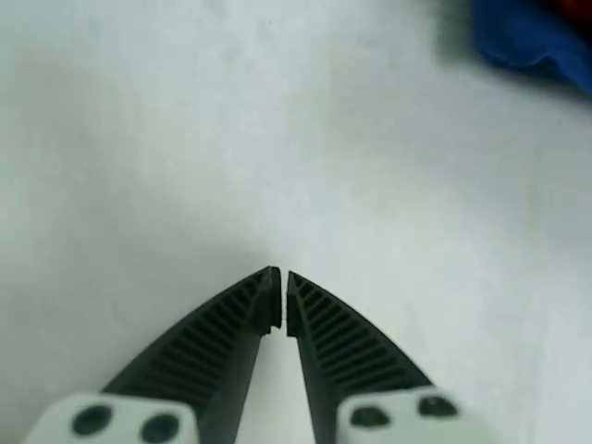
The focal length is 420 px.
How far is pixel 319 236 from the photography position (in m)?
0.14

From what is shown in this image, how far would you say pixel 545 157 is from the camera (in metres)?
0.15

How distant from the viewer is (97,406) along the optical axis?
0.232 feet

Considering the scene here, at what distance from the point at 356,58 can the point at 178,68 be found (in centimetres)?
6.2

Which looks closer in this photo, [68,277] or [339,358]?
[339,358]

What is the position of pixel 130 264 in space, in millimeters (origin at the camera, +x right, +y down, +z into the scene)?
(-57, 14, 137)

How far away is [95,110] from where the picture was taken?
142mm

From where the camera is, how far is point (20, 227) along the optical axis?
0.449 ft

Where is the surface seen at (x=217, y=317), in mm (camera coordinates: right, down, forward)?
(-22, 23, 102)

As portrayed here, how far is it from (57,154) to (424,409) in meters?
0.14

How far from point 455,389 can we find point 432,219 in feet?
0.18

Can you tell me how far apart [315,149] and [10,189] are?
0.10m

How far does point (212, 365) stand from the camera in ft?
0.29

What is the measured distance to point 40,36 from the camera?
0.14 metres

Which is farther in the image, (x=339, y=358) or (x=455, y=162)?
(x=455, y=162)

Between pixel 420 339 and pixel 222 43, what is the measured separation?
0.12 metres

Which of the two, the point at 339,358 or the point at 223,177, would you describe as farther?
the point at 223,177

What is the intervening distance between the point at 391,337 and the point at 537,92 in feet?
0.33

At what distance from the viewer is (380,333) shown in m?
0.10

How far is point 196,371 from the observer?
85 mm

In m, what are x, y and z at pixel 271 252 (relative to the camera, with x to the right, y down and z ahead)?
(-0.012, 0.010, 0.139)
